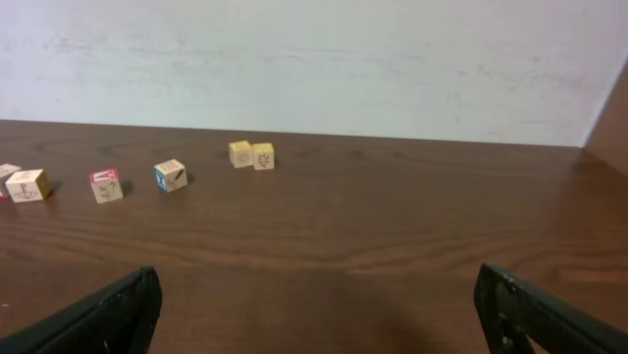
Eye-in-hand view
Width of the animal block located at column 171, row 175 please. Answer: Looks like 3.5 cm.
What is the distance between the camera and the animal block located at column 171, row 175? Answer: About 41.1 cm.
